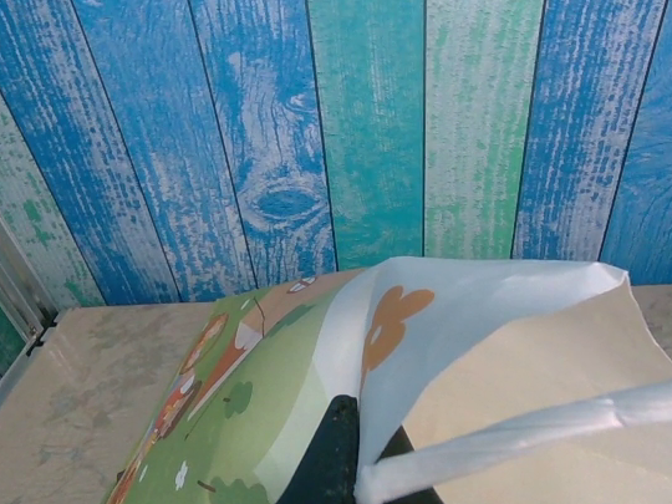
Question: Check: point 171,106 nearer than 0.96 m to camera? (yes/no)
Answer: yes

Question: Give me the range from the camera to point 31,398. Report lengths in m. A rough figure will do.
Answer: 0.48 m

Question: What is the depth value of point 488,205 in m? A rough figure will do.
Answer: 0.49 m

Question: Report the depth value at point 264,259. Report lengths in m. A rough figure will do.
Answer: 0.54 m

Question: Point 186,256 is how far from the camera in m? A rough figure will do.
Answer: 0.55 m

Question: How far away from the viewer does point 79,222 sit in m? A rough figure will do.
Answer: 0.53 m

